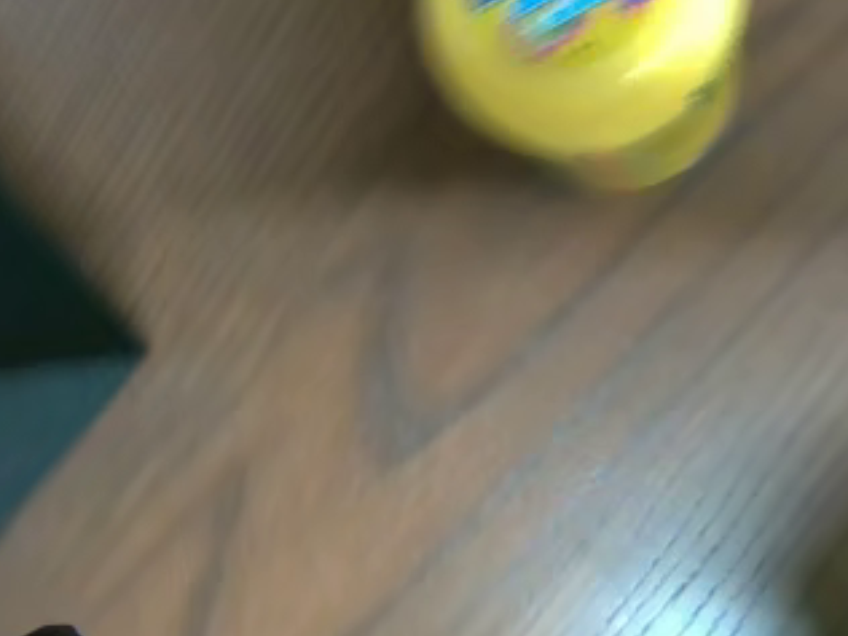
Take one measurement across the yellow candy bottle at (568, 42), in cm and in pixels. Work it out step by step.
Real size ~ 5.7 cm
Endpoints: (422, 42), (739, 42)
Size in the image = 739 - 422 = 317 px
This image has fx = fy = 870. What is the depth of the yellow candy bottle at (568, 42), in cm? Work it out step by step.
Distance = focal length * real size / size in the image = 870 * 5.7 / 317 = 15.6 cm
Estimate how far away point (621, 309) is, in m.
0.241
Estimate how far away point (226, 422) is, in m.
0.275
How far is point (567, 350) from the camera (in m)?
0.245
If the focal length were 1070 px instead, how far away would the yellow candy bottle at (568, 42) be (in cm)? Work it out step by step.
Distance = focal length * real size / size in the image = 1070 * 5.7 / 317 = 19.2 cm
